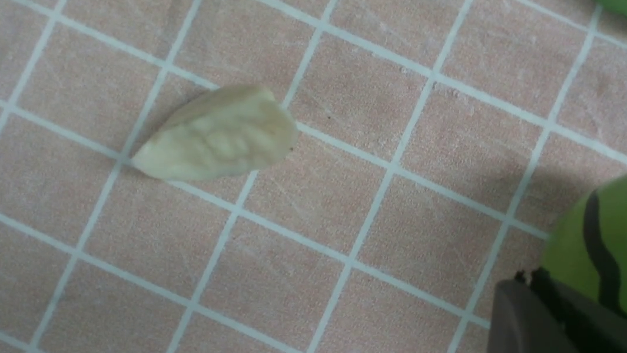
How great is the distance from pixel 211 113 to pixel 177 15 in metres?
0.05

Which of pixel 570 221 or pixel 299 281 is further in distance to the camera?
pixel 299 281

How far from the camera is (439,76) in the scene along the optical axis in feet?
0.68

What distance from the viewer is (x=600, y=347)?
0.08 meters

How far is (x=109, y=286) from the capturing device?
0.20 metres

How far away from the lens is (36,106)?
0.21m

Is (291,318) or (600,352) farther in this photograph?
(291,318)

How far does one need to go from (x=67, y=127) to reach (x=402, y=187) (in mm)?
131

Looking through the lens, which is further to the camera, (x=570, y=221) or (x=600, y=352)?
(x=570, y=221)

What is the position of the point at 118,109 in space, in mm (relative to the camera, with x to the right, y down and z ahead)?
(-75, -26, 208)

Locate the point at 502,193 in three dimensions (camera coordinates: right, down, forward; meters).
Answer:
(0.072, 0.006, 0.203)

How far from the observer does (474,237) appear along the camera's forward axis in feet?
0.66

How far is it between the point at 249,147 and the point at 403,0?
0.09 metres

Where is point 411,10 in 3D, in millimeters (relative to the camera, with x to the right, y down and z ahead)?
(38, -65, 211)

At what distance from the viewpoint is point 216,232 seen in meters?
0.20

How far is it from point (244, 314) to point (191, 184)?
5.3cm

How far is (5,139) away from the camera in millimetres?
207

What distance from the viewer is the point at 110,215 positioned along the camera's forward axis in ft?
0.67

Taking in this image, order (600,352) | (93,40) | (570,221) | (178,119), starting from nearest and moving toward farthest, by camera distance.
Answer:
(600,352) → (570,221) → (178,119) → (93,40)

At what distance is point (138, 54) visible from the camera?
0.21m

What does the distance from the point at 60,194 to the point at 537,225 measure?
0.597 ft

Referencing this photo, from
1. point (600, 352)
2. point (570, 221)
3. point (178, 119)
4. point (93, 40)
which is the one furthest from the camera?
point (93, 40)

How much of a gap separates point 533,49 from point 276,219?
11.9cm
